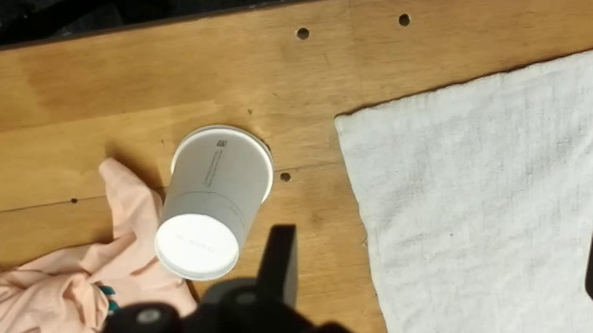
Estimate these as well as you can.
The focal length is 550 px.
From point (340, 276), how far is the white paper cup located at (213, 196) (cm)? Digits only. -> 20.3
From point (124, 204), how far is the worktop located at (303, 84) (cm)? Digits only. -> 18.8
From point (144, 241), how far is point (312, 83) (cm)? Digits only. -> 20.3
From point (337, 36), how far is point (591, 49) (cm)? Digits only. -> 20.6
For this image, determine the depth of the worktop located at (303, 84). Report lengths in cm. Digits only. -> 45.7
